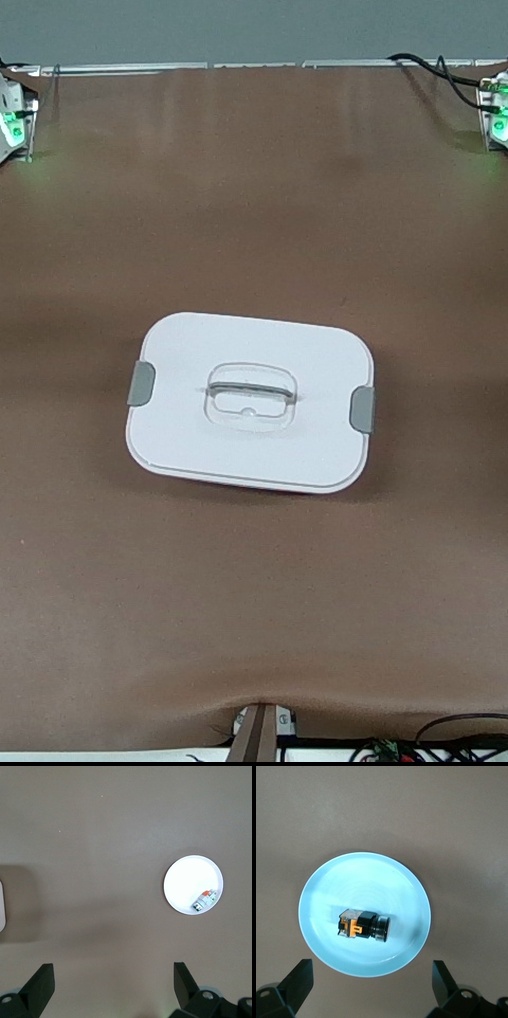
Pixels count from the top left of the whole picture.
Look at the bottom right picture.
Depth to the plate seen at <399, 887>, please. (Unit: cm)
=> 28.2cm
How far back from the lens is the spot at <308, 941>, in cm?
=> 29.7cm
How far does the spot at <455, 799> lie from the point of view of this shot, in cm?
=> 26.2cm
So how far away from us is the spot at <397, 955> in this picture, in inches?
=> 12.1in
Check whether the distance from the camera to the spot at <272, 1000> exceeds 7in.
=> nope
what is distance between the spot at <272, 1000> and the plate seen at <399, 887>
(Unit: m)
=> 0.208m
